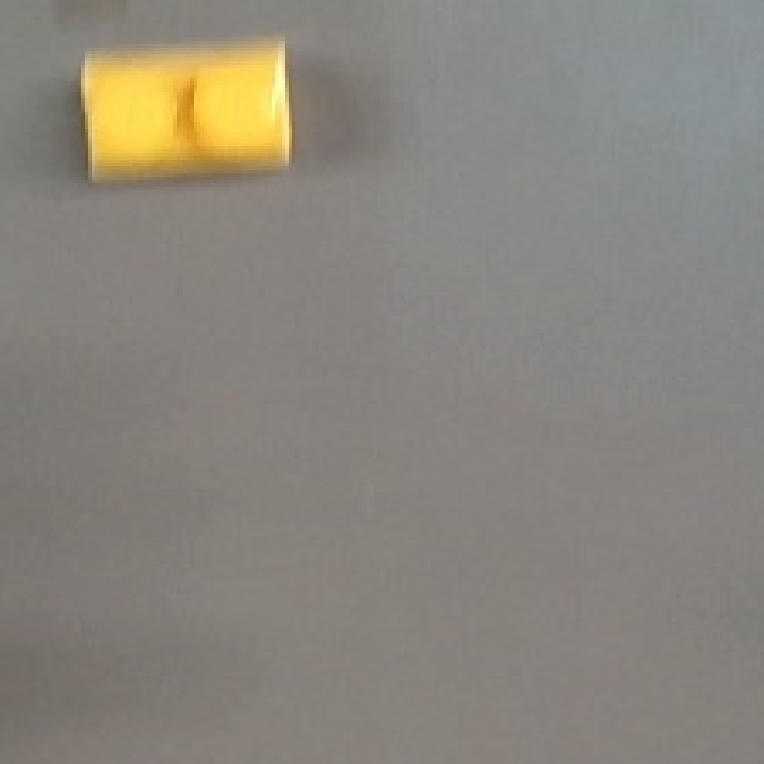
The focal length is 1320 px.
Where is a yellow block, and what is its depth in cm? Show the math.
Pixel: (185, 110)
Opposite edges: (87, 117), (287, 104)
Span in the image = √((287 - 87)² + (117 - 104)²) = 200 px
Real span ≈ 6.0 cm
Depth = focal length · real span / span in the image = 1320 · 6.0 / 200 = 39.6 cm
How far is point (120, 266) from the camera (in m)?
0.454
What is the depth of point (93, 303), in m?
0.457
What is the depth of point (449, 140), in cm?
44.6
